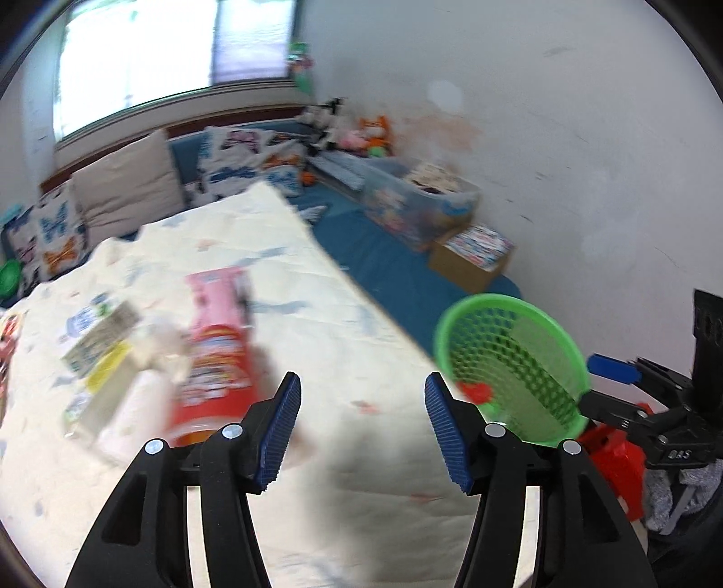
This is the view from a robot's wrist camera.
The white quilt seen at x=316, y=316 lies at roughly 30.8cm from the camera.
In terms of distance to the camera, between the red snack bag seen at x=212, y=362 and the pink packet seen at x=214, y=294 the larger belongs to the pink packet.
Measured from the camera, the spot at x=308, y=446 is 20.5cm away.
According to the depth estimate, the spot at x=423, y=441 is 21.7cm from the camera.
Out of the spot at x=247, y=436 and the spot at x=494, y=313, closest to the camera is the spot at x=247, y=436.
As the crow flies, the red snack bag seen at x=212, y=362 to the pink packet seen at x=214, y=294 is 11.8cm.
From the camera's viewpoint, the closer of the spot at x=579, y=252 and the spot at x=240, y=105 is the spot at x=579, y=252.
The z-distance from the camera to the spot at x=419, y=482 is 19.0cm.
